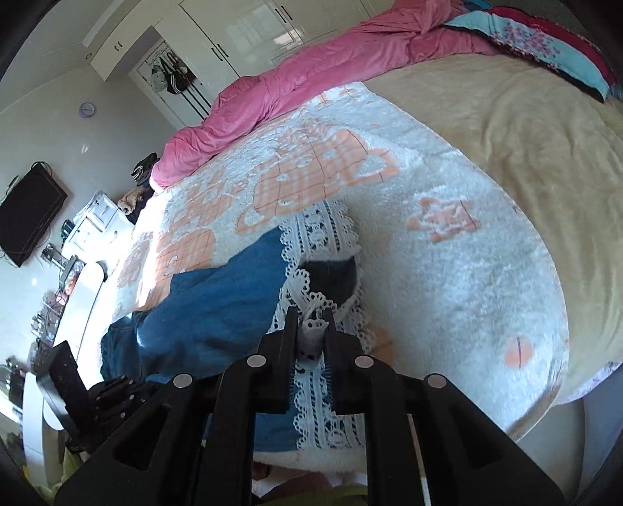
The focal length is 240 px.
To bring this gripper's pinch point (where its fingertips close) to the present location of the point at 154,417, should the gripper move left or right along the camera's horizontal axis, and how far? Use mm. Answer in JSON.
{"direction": "left", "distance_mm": 49}

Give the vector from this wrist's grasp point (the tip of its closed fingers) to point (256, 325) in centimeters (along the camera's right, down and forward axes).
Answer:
(-5.1, 2.9, 8.3)

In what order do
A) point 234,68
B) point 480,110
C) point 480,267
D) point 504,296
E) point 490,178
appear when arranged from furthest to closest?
point 234,68 > point 480,110 > point 490,178 > point 480,267 > point 504,296

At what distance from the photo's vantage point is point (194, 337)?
247mm

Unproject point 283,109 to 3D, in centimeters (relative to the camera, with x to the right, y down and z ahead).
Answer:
(-8.9, -49.7, 70.1)

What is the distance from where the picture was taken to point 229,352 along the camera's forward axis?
0.693ft

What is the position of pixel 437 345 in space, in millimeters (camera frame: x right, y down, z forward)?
(84, 59, 133)

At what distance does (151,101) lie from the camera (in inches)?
93.30

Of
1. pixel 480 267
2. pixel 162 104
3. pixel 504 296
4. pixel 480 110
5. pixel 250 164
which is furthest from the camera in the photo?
pixel 162 104

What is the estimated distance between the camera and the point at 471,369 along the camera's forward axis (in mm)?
112

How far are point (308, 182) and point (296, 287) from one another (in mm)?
224

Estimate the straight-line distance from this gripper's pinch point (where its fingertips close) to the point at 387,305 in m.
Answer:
0.068

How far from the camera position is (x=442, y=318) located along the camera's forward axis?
0.141 metres

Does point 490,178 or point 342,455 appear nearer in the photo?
point 342,455

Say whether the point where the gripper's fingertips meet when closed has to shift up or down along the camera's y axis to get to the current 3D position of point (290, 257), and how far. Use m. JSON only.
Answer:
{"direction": "up", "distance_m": 0.035}

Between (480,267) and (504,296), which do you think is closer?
(504,296)

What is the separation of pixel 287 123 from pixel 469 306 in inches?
24.50

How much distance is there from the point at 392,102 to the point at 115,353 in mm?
731

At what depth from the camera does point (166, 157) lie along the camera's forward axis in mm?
822

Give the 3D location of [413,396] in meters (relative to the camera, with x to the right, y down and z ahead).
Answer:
(0.035, 0.048, 0.065)

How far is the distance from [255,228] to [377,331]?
0.771 feet

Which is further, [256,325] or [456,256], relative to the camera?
[256,325]

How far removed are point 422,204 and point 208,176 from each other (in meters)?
0.661

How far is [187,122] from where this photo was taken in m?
2.825

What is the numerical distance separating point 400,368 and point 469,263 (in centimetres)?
9.1

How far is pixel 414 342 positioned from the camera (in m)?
0.143

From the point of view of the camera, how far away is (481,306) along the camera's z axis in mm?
128
